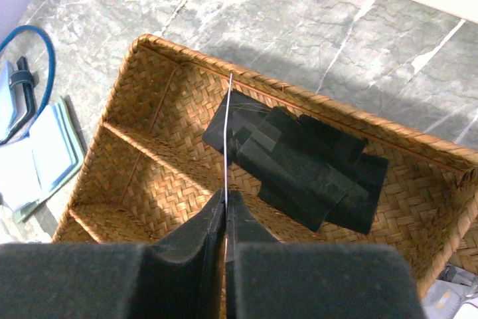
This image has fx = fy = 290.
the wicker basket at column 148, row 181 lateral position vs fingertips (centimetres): 9 to the left
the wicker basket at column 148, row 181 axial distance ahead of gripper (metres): 0.09
